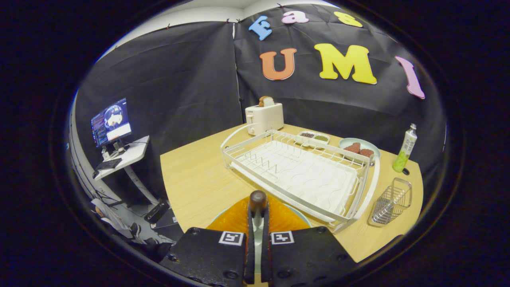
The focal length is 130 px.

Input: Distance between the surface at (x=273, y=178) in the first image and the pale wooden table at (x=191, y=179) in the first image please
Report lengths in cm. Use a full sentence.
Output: The segment joining the surface at (x=273, y=178) in the first image and the pale wooden table at (x=191, y=179) in the first image has a length of 27.7 cm.
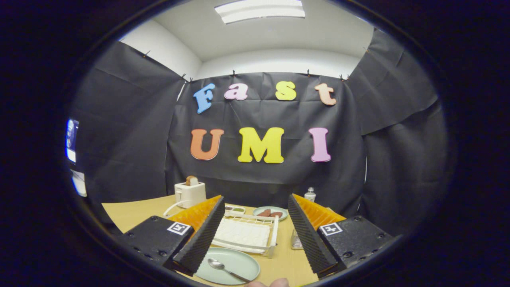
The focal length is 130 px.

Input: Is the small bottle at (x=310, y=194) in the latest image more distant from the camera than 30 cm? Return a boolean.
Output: true
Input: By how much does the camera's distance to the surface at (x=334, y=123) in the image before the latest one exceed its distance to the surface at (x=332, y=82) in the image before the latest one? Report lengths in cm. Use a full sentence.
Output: Relative to the surface at (x=332, y=82) in the image before the latest one, the surface at (x=334, y=123) in the image before the latest one is further back by 11.2 cm.
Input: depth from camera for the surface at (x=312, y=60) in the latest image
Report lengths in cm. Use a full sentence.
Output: The camera is separated from the surface at (x=312, y=60) in the latest image by 120.1 cm.
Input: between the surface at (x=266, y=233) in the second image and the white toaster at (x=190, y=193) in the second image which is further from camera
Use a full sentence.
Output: Of the surface at (x=266, y=233) in the second image and the white toaster at (x=190, y=193) in the second image, the more remote from the camera is the white toaster at (x=190, y=193) in the second image.
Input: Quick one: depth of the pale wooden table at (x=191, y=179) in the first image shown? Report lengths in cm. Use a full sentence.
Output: The pale wooden table at (x=191, y=179) in the first image shown is at a depth of 38.5 cm.
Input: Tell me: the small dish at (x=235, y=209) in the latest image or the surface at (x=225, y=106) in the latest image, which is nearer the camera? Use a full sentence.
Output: Comparing the small dish at (x=235, y=209) in the latest image with the surface at (x=225, y=106) in the latest image, the nearer to the camera is the small dish at (x=235, y=209) in the latest image.
